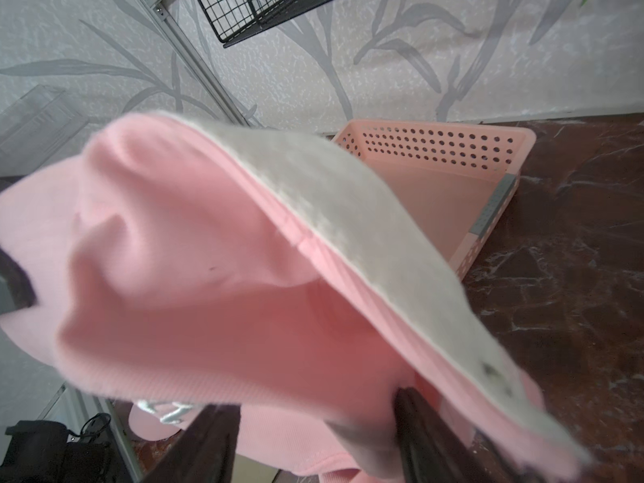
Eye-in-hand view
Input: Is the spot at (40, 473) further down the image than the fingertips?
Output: Yes.
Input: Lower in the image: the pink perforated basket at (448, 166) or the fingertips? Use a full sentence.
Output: In the image, the fingertips appear lower than the pink perforated basket at (448, 166).
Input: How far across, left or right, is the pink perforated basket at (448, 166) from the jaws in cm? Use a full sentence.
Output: To line the gripper up with the pink perforated basket, it needs to move 20.6cm to the right.
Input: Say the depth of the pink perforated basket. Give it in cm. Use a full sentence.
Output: The pink perforated basket is at a depth of 42.5cm.
